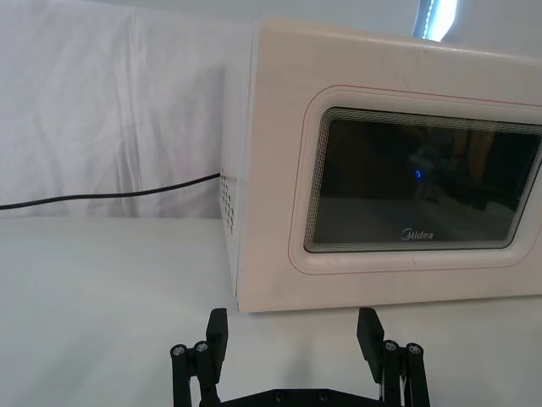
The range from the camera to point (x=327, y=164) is 26.7 centimetres.
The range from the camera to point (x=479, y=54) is 25.4 centimetres.
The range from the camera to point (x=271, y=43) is 21.9 centimetres.
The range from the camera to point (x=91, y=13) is 47.3 centimetres.
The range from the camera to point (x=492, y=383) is 26.9 centimetres.
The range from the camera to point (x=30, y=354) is 26.3 centimetres.
